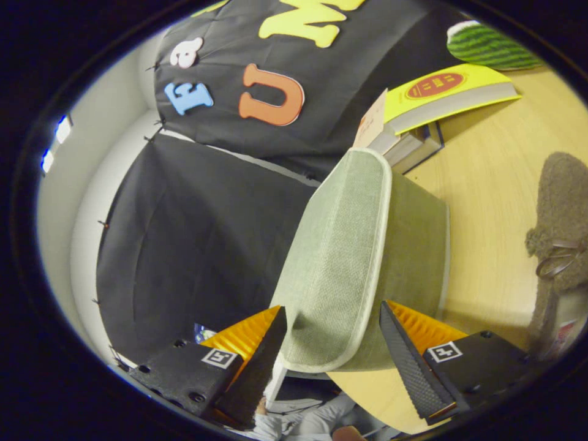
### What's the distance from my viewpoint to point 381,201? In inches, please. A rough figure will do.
7

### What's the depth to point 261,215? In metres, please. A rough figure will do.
1.00

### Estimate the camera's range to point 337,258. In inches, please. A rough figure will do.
6

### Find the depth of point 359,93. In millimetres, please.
483

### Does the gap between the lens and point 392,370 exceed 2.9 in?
yes

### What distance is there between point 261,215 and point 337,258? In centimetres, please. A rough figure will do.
88

